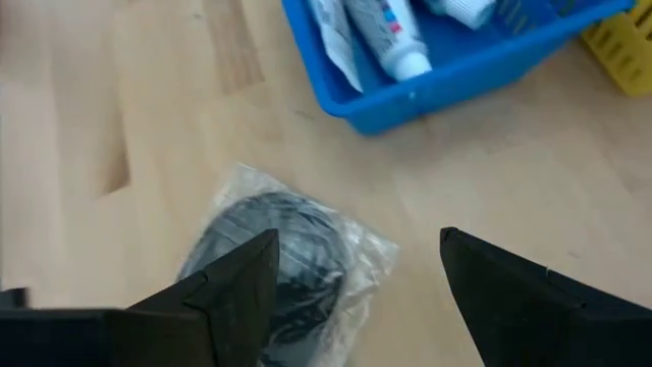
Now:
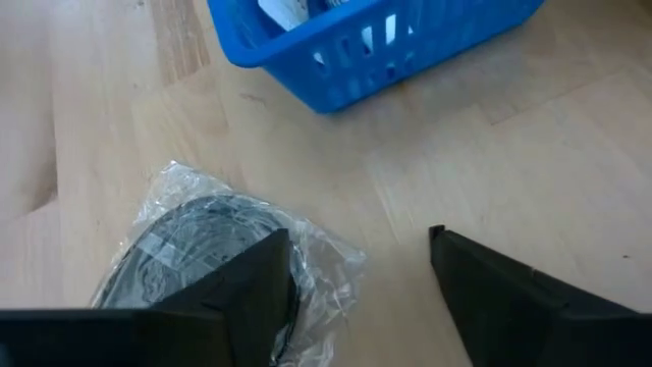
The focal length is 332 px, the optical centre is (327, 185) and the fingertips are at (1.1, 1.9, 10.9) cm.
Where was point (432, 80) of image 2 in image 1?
[447, 115]
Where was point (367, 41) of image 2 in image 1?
[410, 97]
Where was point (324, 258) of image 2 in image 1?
[364, 245]
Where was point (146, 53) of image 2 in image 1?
[205, 64]
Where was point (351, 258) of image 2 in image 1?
[382, 247]
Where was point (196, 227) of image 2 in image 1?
[262, 216]
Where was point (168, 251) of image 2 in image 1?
[241, 233]
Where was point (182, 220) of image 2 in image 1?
[250, 210]
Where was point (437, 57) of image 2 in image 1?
[452, 101]
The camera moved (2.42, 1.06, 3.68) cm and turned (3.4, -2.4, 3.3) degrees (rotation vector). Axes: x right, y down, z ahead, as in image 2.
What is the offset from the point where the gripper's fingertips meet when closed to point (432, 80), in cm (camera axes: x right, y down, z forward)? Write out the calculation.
Match in image 1: (447, 115)
Lens distortion: small
Without the rotation = (447, 115) rotated by (-3.4, 2.4, -3.3) degrees = (458, 127)
Disparity in y = 127 - 80 = 47 px
Pixels from centre = 127 - 185 = -58 px
Depth = (focal length · move down - pixels from centre · move ahead) / disparity = (332 · 1.06 - (-58) · 3.68) / 47 = (351.92 - (-213.44)) / 47 = 565.36 / 47 = 12.0 cm
Right of the camera = (x - centre x) · depth / focal length = (432 - 327) · 12.0 / 332 = 3.8 cm
Down from the camera = (y - centre y) · depth / focal length = (80 - 185) · 12.0 / 332 = -3.8 cm
Offset = (right, down, depth) - fingertips = (3.8, -3.8, 12.0) - (1.1, 1.9, 10.9) = (2.7, -5.7, 1.1) cm
Between the fingers? no
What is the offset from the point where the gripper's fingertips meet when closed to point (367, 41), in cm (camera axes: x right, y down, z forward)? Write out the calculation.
Match in image 1: (410, 97)
Lens distortion: small
Without the rotation = (410, 97) rotated by (-3.4, 2.4, -3.3) degrees = (419, 112)
Disparity in y = 112 - 41 = 71 px
Pixels from centre = 112 - 185 = -73 px
Depth = (focal length · move down - pixels from centre · move ahead) / disparity = (332 · 1.06 - (-73) · 3.68) / 71 = (351.92 - (-268.64)) / 71 = 620.56 / 71 = 8.7 cm
Right of the camera = (x - centre x) · depth / focal length = (367 - 327) · 8.7 / 332 = 1.0 cm
Down from the camera = (y - centre y) · depth / focal length = (41 - 185) · 8.7 / 332 = -3.8 cm
Offset = (right, down, depth) - fingertips = (1.0, -3.8, 8.7) - (1.1, 1.9, 10.9) = (-0.1, -5.7, -2.2) cm
Between the fingers? no
